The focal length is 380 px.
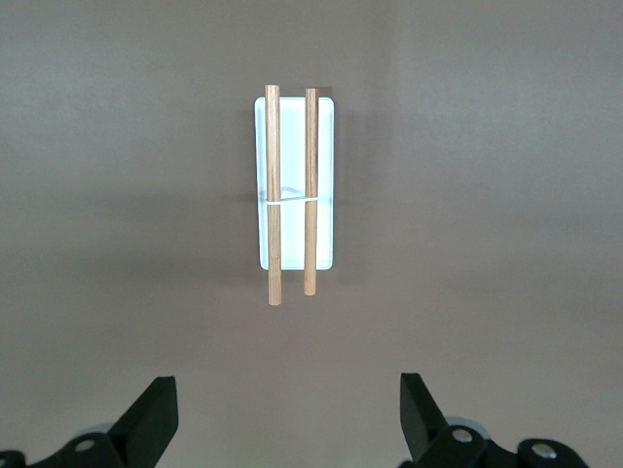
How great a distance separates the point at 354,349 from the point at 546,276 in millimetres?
315

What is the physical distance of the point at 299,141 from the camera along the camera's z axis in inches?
19.92

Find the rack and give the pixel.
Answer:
[293, 195]

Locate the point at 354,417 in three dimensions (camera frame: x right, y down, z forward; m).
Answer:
(0.067, 0.300, 0.627)

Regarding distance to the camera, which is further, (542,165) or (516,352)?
(516,352)

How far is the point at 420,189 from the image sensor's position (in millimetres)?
538

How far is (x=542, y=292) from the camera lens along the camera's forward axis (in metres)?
0.579

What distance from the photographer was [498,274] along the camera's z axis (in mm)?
571

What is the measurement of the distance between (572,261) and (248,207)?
0.493m

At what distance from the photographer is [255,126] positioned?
1.682ft

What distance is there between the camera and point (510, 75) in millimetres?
504

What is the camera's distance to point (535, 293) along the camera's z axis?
579mm

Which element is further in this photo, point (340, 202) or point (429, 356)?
point (429, 356)

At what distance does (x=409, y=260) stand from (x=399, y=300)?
0.065 meters

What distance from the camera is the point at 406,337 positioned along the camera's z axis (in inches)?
23.36

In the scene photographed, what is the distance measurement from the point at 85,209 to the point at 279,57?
347mm

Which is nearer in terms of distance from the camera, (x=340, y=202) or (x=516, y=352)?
(x=340, y=202)

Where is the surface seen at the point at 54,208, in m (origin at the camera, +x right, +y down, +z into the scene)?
(-0.371, -0.043, 0.535)
